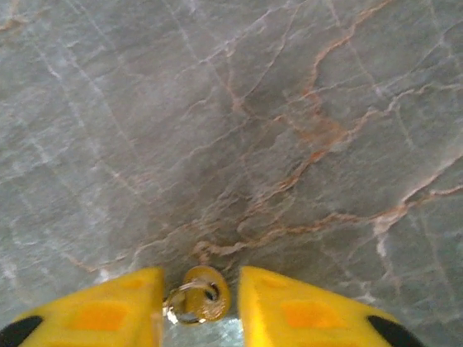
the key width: 19 mm.
